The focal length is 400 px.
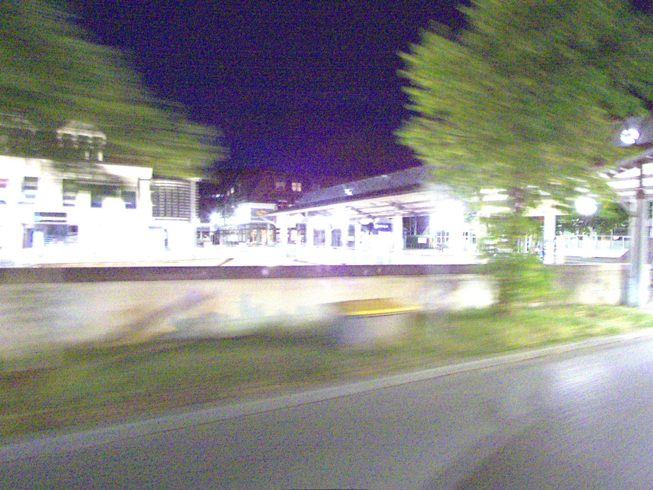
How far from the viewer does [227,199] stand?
67858 millimetres

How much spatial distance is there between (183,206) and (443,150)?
29859 mm

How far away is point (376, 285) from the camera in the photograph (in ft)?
24.2

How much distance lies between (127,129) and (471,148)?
209 inches

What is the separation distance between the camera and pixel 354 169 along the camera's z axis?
7192cm

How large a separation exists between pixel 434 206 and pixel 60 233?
39096 mm

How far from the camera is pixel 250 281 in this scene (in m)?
6.31

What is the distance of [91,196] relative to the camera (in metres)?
3.88

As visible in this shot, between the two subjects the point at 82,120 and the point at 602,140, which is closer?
the point at 82,120

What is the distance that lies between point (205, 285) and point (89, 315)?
1504mm

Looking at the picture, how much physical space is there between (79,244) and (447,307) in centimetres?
2952

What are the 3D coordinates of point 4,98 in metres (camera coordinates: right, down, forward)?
(-2.89, -1.26, 3.65)

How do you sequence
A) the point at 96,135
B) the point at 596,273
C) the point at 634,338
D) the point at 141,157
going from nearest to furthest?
the point at 96,135 → the point at 141,157 → the point at 634,338 → the point at 596,273

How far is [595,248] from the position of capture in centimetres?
4522

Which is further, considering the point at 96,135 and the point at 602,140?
the point at 602,140

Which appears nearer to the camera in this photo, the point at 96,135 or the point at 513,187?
the point at 96,135

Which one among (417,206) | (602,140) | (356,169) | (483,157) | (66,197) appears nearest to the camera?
(602,140)

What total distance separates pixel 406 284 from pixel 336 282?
1.55 metres

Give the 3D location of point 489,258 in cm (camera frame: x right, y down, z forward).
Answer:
(298, 24, 732)

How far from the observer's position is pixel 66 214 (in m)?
29.4

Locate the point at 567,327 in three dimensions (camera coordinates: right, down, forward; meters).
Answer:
(4.01, 1.32, 6.64)

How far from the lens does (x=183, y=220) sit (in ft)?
119

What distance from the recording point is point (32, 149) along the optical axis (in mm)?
3727
